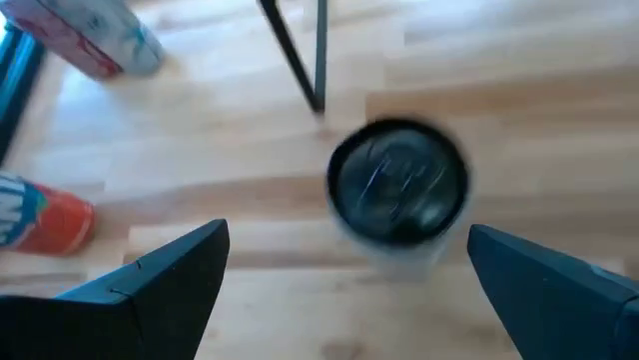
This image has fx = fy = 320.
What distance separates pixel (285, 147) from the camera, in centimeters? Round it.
The depth is 33 centimeters.
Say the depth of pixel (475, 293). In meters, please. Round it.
I'd say 0.24 meters.
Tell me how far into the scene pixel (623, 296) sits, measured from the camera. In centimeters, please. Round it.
6 centimeters or so.
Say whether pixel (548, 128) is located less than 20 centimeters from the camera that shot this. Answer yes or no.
No.
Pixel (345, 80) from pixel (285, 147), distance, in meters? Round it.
Estimated: 0.10 meters.
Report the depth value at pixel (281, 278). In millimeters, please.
Its depth is about 281 millimeters.
